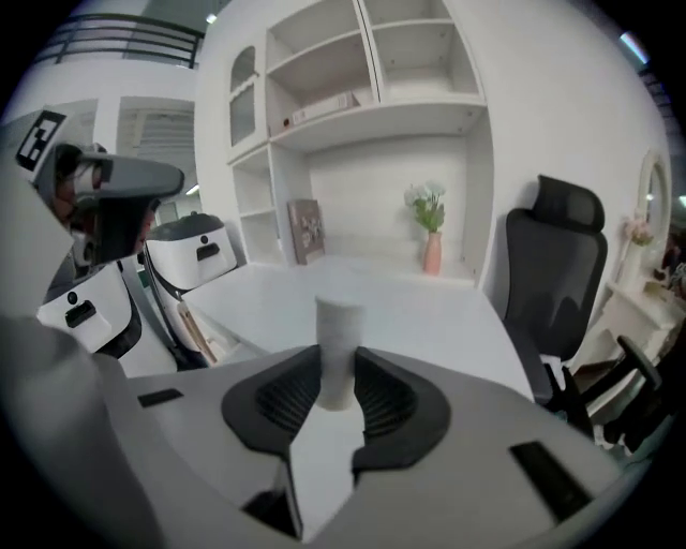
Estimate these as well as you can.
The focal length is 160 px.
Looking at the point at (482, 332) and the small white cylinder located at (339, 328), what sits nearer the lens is the small white cylinder located at (339, 328).
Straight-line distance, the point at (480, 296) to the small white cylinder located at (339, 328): 47.5 cm.
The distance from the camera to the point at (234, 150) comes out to 54.1 cm.
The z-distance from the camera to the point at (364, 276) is 55.4 cm.
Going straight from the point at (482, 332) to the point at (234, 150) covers 105.2 cm.
